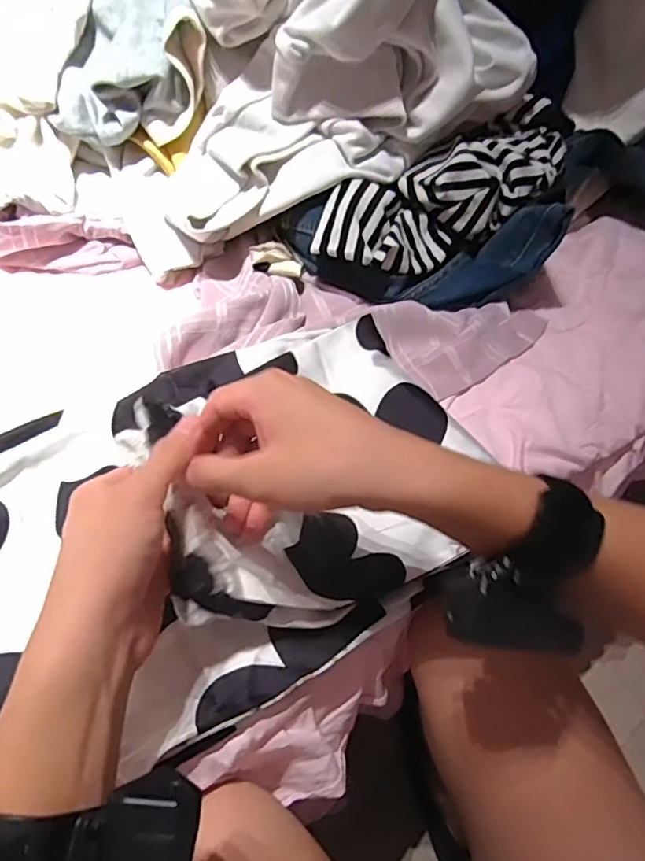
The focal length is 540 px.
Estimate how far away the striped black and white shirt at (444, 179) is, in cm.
60.9
